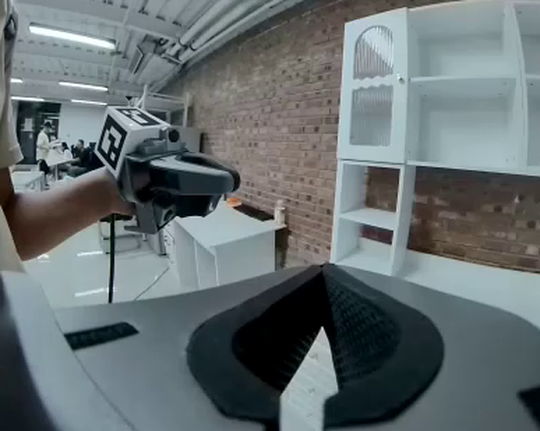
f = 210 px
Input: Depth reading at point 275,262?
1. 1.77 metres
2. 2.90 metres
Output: 1
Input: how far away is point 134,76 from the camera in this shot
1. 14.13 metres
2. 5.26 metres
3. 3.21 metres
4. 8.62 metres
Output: 3
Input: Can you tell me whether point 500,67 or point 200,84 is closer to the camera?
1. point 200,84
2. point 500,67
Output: 2
